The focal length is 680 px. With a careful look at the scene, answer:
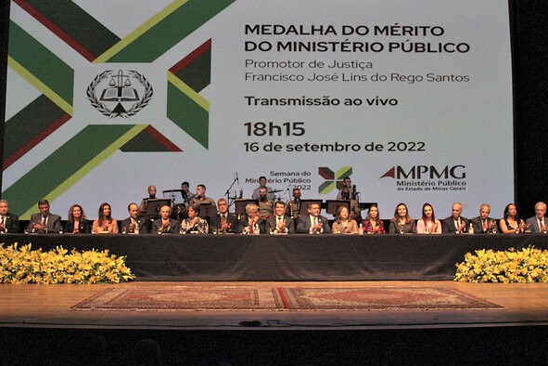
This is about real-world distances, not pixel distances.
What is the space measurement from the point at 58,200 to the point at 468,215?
5.24m

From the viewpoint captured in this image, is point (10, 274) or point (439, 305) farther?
point (10, 274)

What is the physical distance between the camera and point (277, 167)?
877 cm

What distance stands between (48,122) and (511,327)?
7.17 metres

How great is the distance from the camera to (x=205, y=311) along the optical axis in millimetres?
4380

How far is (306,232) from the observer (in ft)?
23.6

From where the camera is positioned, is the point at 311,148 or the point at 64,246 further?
the point at 311,148

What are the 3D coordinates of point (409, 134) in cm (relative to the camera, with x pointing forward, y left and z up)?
(884, -175, 63)

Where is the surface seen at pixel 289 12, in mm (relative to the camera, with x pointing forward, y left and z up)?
(8886, -207, 2230)

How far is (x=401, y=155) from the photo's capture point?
882cm

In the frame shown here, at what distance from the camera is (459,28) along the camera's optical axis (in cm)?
891

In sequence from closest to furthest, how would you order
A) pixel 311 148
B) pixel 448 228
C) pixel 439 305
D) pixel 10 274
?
1. pixel 439 305
2. pixel 10 274
3. pixel 448 228
4. pixel 311 148

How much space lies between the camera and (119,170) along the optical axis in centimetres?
875

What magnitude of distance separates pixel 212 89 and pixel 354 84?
6.07 feet

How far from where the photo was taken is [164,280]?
6.33 m

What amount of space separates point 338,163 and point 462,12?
2.57 metres

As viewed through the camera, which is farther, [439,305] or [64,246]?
[64,246]

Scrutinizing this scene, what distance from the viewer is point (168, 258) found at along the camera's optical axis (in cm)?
635

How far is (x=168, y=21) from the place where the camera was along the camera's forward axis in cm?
890

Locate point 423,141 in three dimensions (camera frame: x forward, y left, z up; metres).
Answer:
(8.83, -1.93, 0.53)

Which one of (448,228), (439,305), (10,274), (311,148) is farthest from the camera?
(311,148)

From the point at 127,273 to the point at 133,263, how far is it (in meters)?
0.11

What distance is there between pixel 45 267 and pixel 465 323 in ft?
13.5
